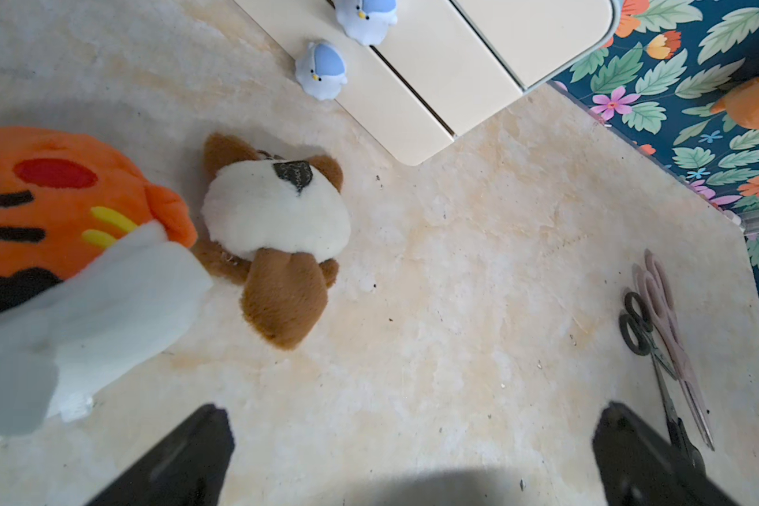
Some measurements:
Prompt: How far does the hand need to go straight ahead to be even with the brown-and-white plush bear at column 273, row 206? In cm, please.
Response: 10.3

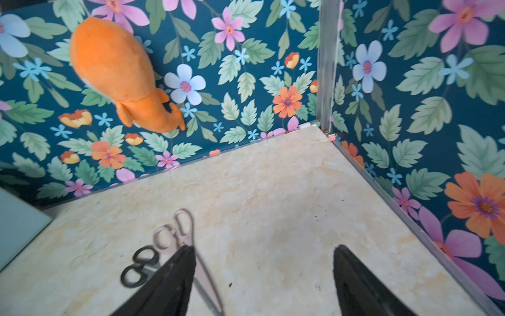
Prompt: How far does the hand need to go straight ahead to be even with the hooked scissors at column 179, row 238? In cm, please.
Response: 16.9

